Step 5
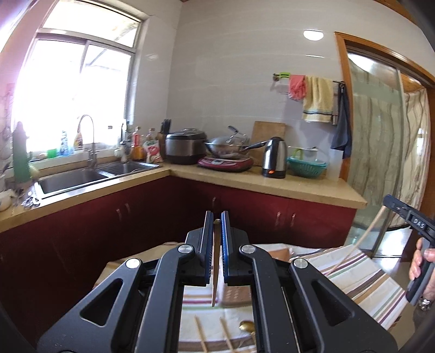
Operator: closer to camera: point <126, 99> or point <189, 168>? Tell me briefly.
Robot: Point <189, 168>, by the look of it.
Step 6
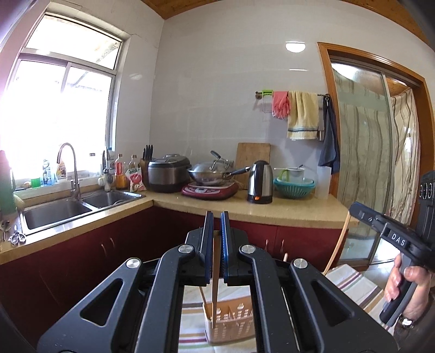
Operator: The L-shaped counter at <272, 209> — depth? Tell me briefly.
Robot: Roughly 812 mm.
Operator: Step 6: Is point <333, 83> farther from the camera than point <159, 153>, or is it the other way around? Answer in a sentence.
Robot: Point <159, 153> sits farther back.
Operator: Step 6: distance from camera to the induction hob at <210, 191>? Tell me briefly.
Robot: Approximately 963 mm.
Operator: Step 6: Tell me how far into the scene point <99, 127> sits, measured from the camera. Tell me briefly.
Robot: Maybe 1167 mm.
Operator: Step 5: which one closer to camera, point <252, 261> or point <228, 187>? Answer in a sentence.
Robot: It looks like point <252, 261> is nearer.
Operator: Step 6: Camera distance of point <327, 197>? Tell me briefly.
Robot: Around 919 mm.
